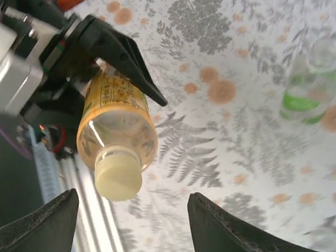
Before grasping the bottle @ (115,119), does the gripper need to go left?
Yep

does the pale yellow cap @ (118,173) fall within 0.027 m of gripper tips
Nope

